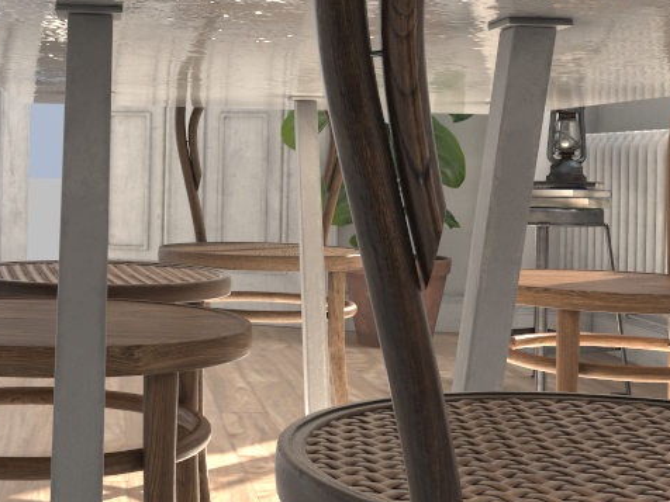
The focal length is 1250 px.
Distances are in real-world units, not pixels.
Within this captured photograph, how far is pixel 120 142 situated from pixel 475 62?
3674 millimetres

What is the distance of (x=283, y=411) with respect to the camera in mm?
3218

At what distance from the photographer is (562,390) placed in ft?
6.27

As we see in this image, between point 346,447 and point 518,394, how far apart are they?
24 cm

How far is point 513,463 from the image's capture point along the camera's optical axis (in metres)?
0.80

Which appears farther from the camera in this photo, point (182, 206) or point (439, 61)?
point (182, 206)

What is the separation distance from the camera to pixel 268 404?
10.8ft

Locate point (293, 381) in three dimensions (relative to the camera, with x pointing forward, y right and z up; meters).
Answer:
(3.66, -0.12, -0.38)

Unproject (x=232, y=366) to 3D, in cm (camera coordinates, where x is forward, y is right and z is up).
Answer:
(389, -32, -36)

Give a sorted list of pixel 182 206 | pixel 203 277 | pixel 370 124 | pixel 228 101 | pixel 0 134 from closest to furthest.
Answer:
pixel 370 124
pixel 203 277
pixel 228 101
pixel 0 134
pixel 182 206

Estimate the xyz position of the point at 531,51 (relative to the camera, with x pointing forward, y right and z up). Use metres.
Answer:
(1.07, 0.16, 0.17)

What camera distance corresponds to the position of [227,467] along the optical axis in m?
2.60

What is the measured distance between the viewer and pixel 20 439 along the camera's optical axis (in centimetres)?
276

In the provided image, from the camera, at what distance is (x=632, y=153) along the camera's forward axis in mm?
3896

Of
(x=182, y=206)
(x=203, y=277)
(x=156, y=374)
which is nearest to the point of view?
(x=156, y=374)

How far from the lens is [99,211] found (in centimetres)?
94

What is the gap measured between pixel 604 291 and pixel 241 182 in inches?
124

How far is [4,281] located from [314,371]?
1.94 ft

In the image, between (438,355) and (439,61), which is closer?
(439,61)

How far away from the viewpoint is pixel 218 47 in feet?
4.37

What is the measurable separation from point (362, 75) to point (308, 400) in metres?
1.58

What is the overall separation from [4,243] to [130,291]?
305 centimetres

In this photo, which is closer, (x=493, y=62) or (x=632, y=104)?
(x=493, y=62)
